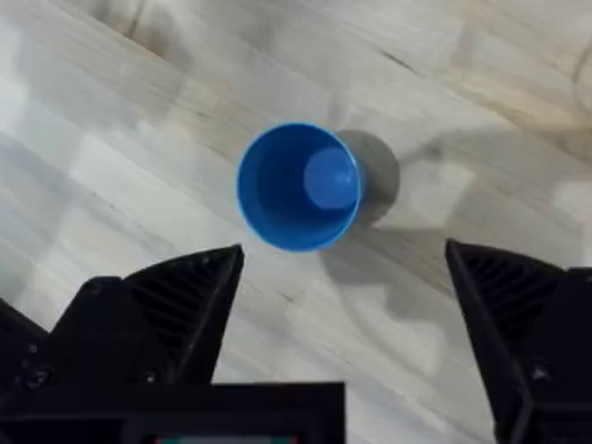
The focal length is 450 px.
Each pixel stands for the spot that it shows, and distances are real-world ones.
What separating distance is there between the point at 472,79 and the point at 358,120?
9.0cm

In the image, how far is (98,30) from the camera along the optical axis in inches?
16.06

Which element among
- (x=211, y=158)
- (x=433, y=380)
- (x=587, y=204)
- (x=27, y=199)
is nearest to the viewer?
(x=587, y=204)

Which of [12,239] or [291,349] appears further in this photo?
[12,239]

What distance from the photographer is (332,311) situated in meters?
0.378

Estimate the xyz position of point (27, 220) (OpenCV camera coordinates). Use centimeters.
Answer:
(-25.5, -0.2, 45.8)

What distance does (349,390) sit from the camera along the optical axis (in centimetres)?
38.2

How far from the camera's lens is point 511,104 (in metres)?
0.315

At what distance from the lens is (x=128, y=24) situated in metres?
0.398

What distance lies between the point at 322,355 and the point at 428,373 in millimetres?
89

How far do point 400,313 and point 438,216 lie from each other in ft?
0.279

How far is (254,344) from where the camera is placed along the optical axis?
1.325 feet

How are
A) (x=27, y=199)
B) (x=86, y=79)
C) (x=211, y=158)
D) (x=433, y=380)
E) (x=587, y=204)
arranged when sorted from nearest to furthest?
(x=587, y=204), (x=433, y=380), (x=211, y=158), (x=86, y=79), (x=27, y=199)

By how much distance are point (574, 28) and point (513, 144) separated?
88mm

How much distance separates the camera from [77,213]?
1.442 feet

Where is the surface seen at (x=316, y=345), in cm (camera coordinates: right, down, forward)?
(1.8, 10.6, 38.6)

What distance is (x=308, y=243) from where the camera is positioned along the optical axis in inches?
11.39

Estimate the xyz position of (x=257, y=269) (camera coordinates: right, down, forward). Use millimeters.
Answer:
(-33, 41, 393)

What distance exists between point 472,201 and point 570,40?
0.131m

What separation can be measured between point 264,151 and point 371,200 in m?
0.108

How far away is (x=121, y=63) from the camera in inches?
15.95

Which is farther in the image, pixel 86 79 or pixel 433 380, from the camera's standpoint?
pixel 86 79

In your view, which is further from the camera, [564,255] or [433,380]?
[433,380]
